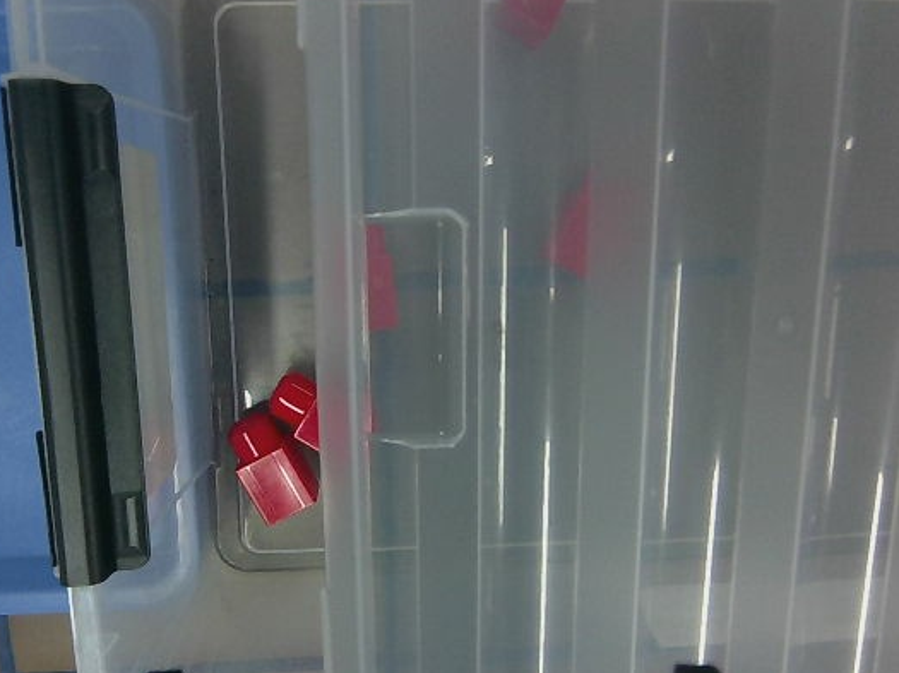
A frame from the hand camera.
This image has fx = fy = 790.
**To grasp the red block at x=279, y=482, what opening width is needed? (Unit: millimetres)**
About 36 millimetres across.

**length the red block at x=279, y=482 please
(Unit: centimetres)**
close to 5.8 centimetres

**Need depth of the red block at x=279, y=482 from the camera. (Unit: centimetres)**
I'd say 43.0 centimetres.

